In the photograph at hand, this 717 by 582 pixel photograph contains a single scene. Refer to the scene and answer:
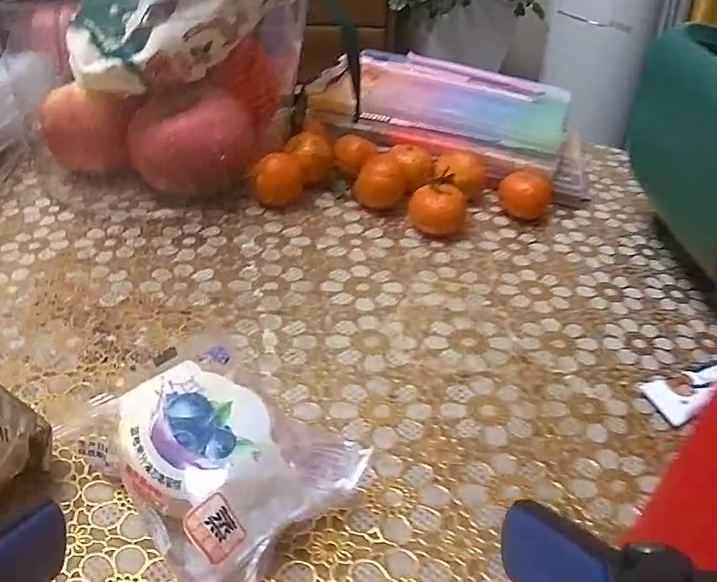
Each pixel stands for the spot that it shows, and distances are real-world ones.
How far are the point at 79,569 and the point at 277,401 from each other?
114 millimetres

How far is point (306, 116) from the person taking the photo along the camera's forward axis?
472mm

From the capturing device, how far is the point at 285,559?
22.9cm

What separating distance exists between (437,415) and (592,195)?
26.9cm

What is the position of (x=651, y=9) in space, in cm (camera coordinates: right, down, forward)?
(67.2, -64.3, 134.8)

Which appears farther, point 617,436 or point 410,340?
point 410,340

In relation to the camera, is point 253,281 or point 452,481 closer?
point 452,481

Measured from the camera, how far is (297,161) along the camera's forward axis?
1.402 feet

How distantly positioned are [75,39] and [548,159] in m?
0.32

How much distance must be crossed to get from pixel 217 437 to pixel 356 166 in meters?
0.27

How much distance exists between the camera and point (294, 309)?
347mm

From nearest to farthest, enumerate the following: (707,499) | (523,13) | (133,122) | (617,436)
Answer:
(707,499) → (617,436) → (133,122) → (523,13)

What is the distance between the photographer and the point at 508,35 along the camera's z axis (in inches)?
60.37

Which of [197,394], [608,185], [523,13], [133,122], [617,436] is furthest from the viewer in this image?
[523,13]

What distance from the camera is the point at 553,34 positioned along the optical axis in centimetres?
151.9

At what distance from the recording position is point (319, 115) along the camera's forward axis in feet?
1.56

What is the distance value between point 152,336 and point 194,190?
5.11 inches

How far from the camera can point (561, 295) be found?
37.9 cm

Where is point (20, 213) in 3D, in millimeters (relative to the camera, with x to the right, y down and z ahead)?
(-225, -56, 415)

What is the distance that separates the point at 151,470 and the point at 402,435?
11.3cm

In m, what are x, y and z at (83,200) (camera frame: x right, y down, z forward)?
(-0.184, -0.064, 0.431)

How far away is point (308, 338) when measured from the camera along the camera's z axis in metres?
0.33
